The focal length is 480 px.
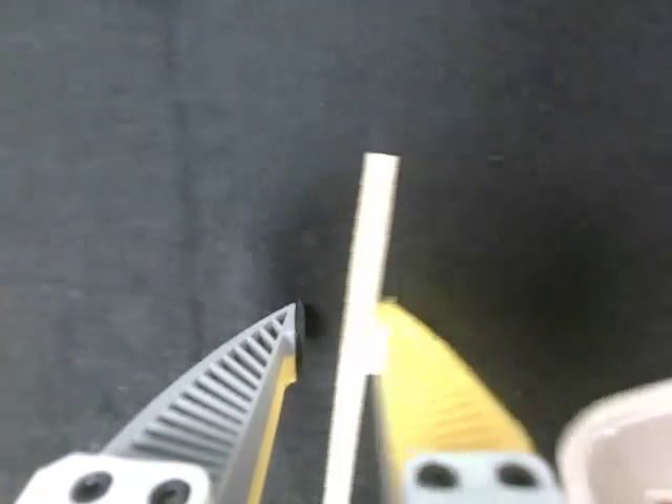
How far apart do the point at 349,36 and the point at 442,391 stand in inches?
3.21

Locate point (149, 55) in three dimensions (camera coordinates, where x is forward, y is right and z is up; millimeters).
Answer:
(115, -42, 46)

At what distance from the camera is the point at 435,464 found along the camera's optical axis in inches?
3.03

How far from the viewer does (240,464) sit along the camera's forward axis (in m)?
0.084

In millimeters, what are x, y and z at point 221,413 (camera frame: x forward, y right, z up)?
(94, -20, -33)

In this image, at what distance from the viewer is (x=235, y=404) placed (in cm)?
9.5

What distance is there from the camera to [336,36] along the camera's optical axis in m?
0.111

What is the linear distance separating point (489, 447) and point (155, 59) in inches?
4.35

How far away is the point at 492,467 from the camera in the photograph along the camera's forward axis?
0.249 feet

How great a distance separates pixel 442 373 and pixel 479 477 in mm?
31

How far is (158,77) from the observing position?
117 millimetres

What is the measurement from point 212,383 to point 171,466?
2.5cm

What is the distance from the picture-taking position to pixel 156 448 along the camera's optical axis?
0.083 meters

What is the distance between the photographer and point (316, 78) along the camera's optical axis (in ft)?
0.377

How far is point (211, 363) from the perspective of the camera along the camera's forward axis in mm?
103

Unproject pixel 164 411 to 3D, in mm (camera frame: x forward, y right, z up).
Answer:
(91, -30, -31)
